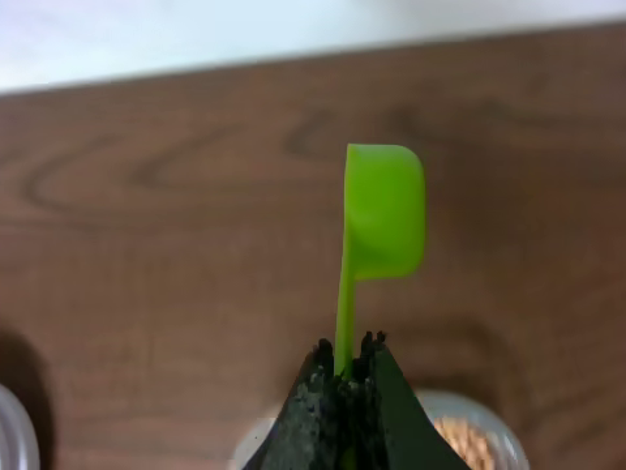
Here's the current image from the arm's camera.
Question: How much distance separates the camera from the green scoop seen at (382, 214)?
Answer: Approx. 0.110 m

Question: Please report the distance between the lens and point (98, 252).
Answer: Approx. 0.359 m

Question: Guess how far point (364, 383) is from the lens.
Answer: Approx. 0.081 m

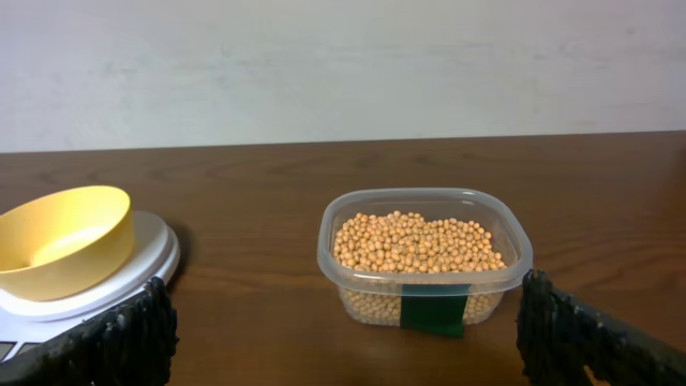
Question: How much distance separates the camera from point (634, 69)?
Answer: Approx. 0.521 m

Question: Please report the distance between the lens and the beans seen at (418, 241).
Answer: Approx. 0.291 m

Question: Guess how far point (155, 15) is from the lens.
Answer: Approx. 0.526 m

